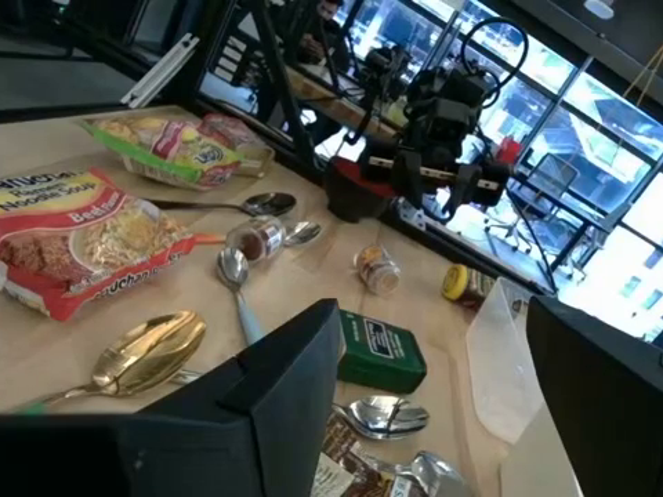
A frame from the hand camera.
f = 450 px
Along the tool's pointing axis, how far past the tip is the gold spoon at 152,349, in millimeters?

Close to 132 mm.

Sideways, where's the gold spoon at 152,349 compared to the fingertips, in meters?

Approximately 0.158 m left.

